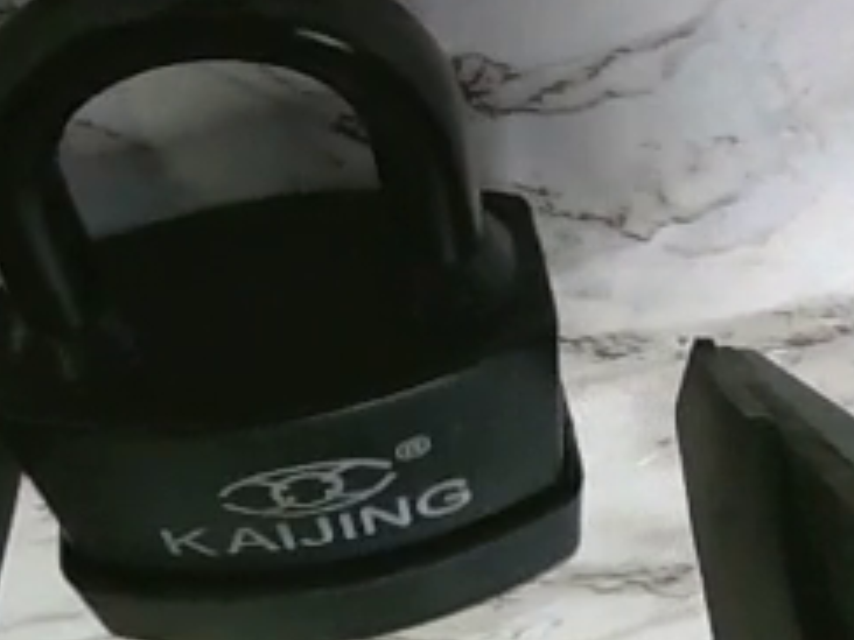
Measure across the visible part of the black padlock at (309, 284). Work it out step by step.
Physical size ≈ 4.9 cm
Opposite edges: (8, 341), (538, 242)
Apparent size = √((538 − 8)² + (341 − 242)²) = 539 px
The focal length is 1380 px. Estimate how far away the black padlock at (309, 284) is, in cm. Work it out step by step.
Depth = focal length × physical size / apparent size = 1380 × 4.9 / 539 = 12.5 cm
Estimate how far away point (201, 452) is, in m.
0.122
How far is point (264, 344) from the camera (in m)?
0.123
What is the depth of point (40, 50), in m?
0.098
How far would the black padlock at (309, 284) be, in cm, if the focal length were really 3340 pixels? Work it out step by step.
Depth = focal length × physical size / apparent size = 3340 × 4.9 / 539 = 30.4 cm
